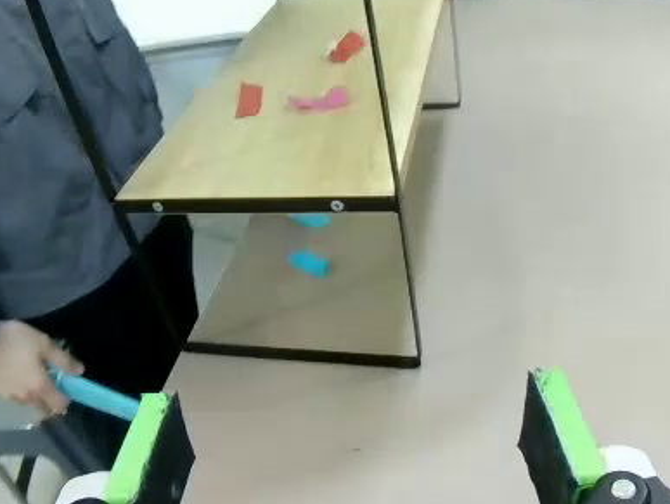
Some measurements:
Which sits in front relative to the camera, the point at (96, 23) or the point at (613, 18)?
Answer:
The point at (96, 23)
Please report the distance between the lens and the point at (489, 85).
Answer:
30.5 in
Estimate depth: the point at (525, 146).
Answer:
26.1 in
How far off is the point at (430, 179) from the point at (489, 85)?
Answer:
8.3 in
